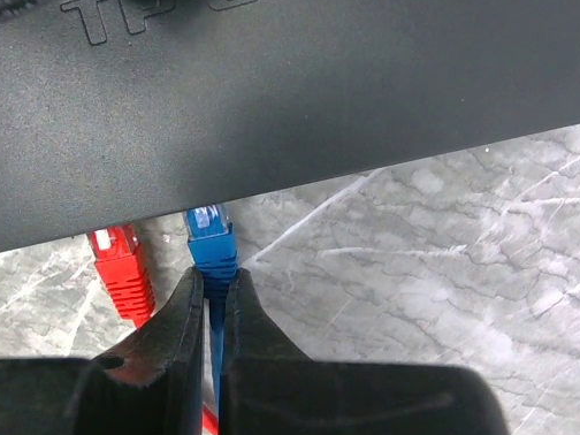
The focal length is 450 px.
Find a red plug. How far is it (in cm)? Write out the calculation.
Position in the image: (116, 247)
Edge pixels: (104, 281), (147, 272)
Span in pixels = √((147 − 104)² + (281 − 272)²) = 44 px
Physical span ≈ 1.3 cm
Depth = focal length × physical span / span in pixels = 450 × 1.3 / 44 = 13.3 cm
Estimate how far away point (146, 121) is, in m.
0.111
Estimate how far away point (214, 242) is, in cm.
13.4
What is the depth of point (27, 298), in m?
0.157
